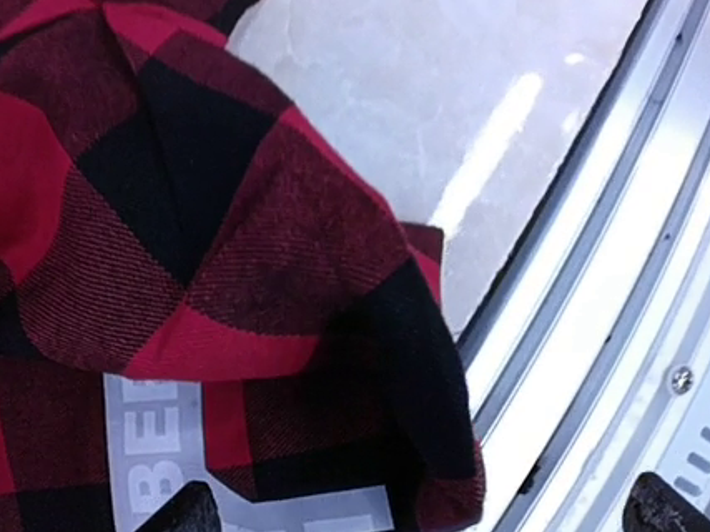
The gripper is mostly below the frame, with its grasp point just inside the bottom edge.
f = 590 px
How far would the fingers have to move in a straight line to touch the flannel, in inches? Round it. About 3 inches
